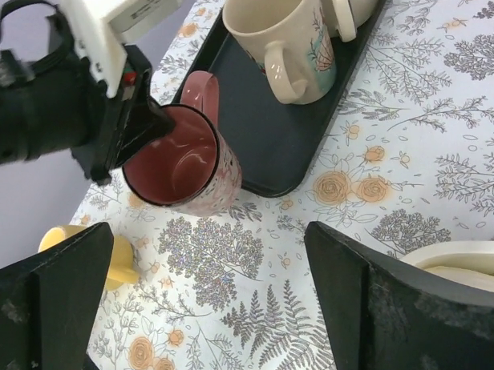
Prompt: Which way — right or left — should the gripper move to back off from the tray located at (271,130)?
Response: Left.

Prompt: Which is it in the photo: is the handle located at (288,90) to the left or to the right of the yellow mug?
Response: Right.

Prompt: Would the gripper's fingertips stop short of the tray located at (271,130) on a forward move of 300 mm?
Response: No.

Prompt: Ignoring left and right, is the tray located at (271,130) up or down from the yellow mug in the picture?
Response: Up.

Prompt: Relative to where the yellow mug is in the frame, is the handle up or down?
Response: Up.

